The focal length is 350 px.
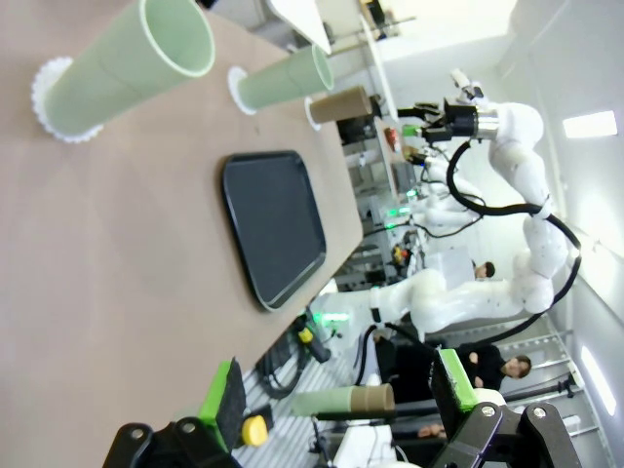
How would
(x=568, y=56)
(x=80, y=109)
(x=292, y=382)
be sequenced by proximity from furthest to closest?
(x=568, y=56)
(x=292, y=382)
(x=80, y=109)

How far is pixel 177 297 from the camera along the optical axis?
39.5cm

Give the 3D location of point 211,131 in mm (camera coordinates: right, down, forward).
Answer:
(-152, -165, 510)

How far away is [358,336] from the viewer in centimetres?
111.0

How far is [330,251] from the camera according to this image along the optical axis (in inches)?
34.90

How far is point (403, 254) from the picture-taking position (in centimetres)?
261.3

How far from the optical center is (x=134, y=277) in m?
0.34

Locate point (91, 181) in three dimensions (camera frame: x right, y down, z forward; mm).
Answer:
(-220, -58, 305)

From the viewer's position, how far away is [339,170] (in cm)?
110.9

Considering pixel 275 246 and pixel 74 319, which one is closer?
pixel 74 319

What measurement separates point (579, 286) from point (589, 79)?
223.3 cm

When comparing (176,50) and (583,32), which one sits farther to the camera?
(583,32)

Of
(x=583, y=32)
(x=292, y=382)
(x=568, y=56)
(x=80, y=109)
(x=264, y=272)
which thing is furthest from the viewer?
(x=568, y=56)

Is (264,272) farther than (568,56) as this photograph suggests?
No

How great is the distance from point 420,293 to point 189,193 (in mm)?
727

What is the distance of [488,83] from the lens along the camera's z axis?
13.613 feet

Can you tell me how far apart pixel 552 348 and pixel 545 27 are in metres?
3.64

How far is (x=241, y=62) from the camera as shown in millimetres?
629

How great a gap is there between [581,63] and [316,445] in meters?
3.62

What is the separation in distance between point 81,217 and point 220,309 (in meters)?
0.23

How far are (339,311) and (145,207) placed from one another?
2.630 feet

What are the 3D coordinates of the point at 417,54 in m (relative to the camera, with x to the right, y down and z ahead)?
(1.147, -1.998, 3.365)

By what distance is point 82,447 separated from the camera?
0.23 m
